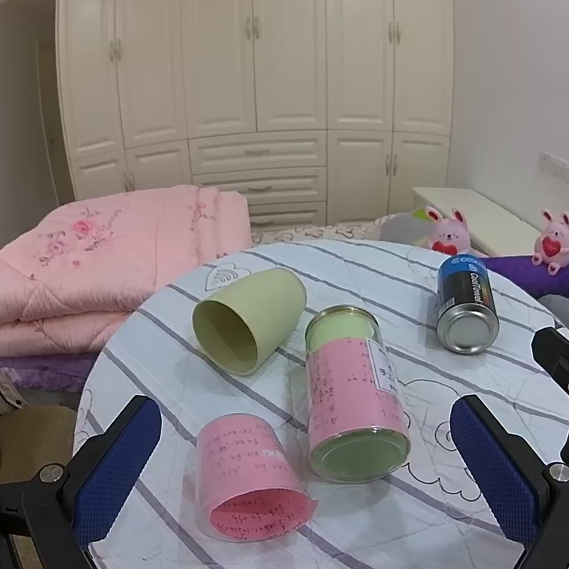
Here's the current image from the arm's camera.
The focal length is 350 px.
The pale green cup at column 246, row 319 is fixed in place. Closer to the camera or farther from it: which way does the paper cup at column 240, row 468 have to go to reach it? farther
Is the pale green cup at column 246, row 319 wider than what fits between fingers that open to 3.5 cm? yes
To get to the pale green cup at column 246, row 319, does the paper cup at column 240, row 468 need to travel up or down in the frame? up
